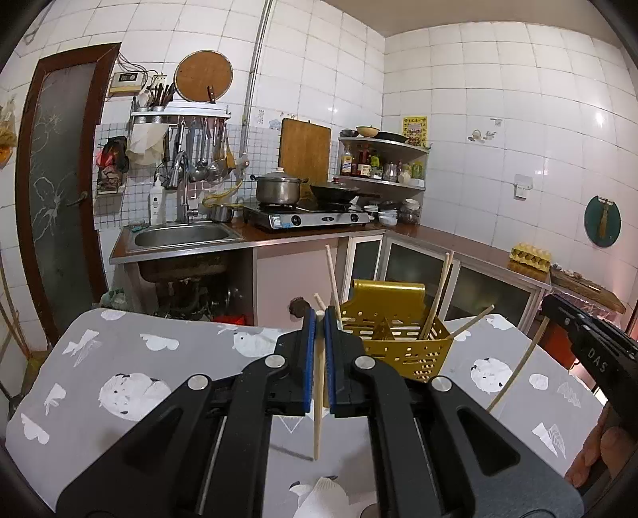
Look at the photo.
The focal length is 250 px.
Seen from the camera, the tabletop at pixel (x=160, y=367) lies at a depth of 0.301 m.
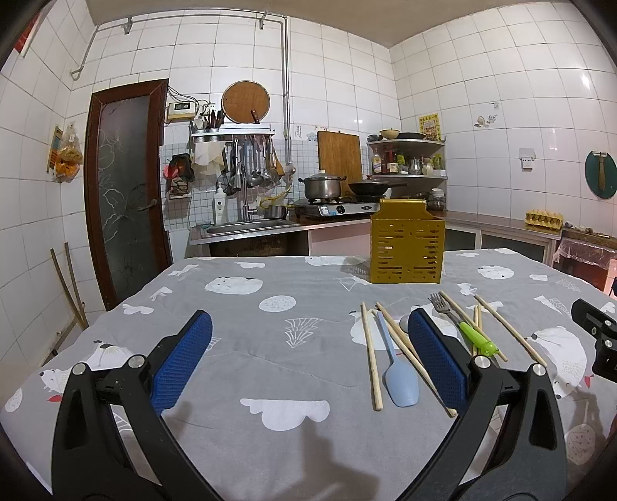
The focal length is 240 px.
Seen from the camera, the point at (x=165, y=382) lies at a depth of 0.061 m.
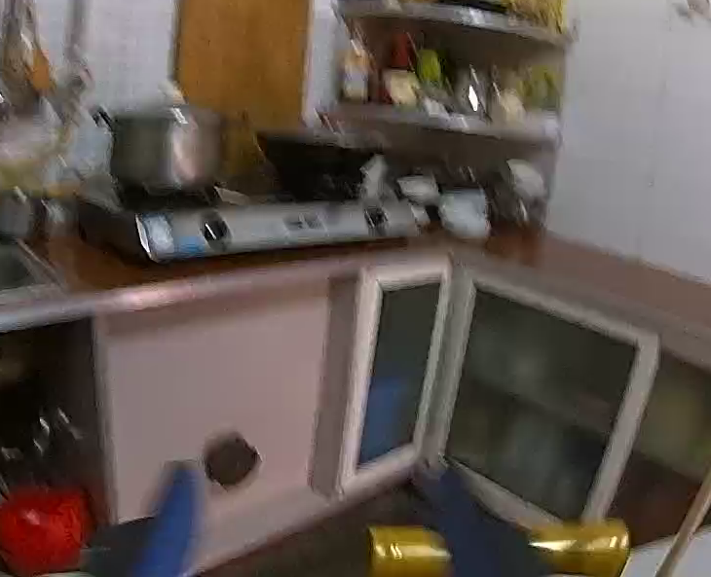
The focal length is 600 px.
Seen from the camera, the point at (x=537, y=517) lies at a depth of 1.418 m.
